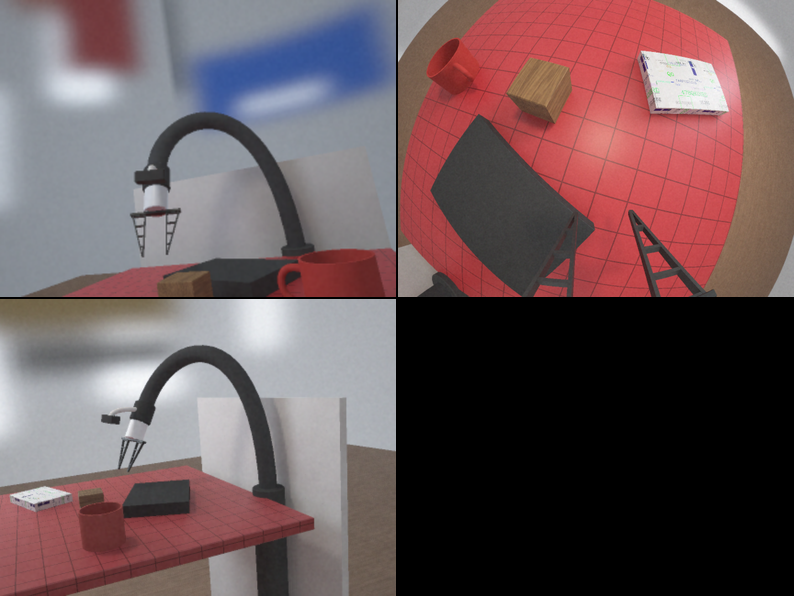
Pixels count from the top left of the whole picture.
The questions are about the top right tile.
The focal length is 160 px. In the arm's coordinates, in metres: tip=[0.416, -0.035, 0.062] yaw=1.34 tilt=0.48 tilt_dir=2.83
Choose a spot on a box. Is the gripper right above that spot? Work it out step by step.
Box: at (503, 206)
Spot straight below the gripper: (596, 200)
Offset right in the picture ≈ -0.123 m
Offset up in the picture ≈ -0.006 m
Picture right, in the arm's axes = (cos(yaw), sin(yaw)) = (cos(1.34), sin(1.34)) = (0.229, 0.973)
Picture up, in the arm's axes = (-sin(yaw), cos(yaw)) = (-0.973, 0.229)
Move = offset right × picture right + offset up × picture up = -0.123 × (0.229, 0.973) + (-0.006) × (-0.973, 0.229) = (-0.022, -0.121) m
New position = tip + move = (0.416, -0.035) + (-0.022, -0.121) = (0.394, -0.156) m
Distance to move = √((-0.022)² + (-0.121)²) = 0.123 m
Lined up (within 0.02 m)? 0.123 ≥ 0.02, so no
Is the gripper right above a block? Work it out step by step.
Block: at (541, 89)
Spot straight below the gripper: (596, 200)
Offset right in the picture ≈ -0.066 m
Offset up in the picture ≈ 0.135 m
Picture right, in the arm's axes = (cos(yaw), sin(yaw)) = (cos(1.34), sin(1.34)) = (0.229, 0.973)
Picture up, in the arm's axes = (-sin(yaw), cos(yaw)) = (-0.973, 0.229)
Move = offset right × picture right + offset up × picture up = -0.066 × (0.229, 0.973) + 0.135 × (-0.973, 0.229) = (-0.146, -0.033) m
New position = tip + move = (0.416, -0.035) + (-0.146, -0.033) = (0.270, -0.068) m
Distance to move = √((-0.146)² + (-0.033)²) = 0.150 m
Lined up (within 0.02 m)? 0.150 ≥ 0.02, so no
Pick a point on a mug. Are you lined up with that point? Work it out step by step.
Mug: at (449, 72)
Spot straight below the gripper: (596, 200)
Offset right in the picture ≈ -0.251 m
Offset up in the picture ≈ 0.200 m
Picture right, in the arm's axes = (cos(yaw), sin(yaw)) = (cos(1.34), sin(1.34)) = (0.229, 0.973)
Picture up, in the arm's axes = (-sin(yaw), cos(yaw)) = (-0.973, 0.229)
Move = offset right × picture right + offset up × picture up = -0.251 × (0.229, 0.973) + 0.200 × (-0.973, 0.229) = (-0.252, -0.198) m
New position = tip + move = (0.416, -0.035) + (-0.252, -0.198) = (0.164, -0.233) m
Distance to move = √((-0.252)² + (-0.198)²) = 0.320 m
Lined up (within 0.02 m)? 0.320 ≥ 0.02, so no
